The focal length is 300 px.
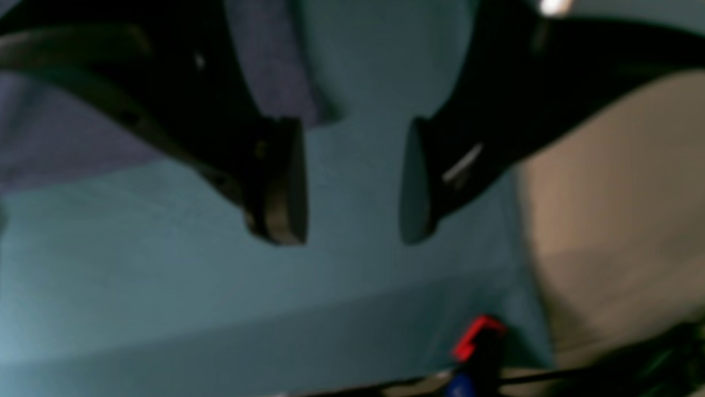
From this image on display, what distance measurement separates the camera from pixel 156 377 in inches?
14.15

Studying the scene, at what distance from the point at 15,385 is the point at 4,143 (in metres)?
0.359

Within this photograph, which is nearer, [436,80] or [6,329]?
[436,80]

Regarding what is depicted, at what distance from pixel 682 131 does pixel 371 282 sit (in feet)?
1.073

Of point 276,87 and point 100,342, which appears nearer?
point 276,87

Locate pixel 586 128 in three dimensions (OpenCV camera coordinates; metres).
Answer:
(0.210, -0.063, 0.279)

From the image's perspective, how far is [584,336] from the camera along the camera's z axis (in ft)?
1.117

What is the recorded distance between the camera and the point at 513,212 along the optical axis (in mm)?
300

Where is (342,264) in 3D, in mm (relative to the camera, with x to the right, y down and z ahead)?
(-12, 73, 318)

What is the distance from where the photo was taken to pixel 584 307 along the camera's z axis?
13.00 inches

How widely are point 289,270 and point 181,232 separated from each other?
114mm

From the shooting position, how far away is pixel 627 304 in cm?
32.8

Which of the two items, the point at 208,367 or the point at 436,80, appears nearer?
the point at 436,80

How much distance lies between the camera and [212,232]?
0.306 metres

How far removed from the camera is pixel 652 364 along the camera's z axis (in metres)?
0.336

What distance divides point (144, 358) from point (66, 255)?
0.466 ft

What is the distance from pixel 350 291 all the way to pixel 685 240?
1.132ft

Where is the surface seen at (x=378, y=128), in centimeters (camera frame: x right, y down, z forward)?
(2.5, -6.7, 27.7)

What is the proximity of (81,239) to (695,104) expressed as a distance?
1.978 feet

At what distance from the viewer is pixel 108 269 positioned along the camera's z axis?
1.049 ft

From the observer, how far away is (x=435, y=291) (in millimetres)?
328
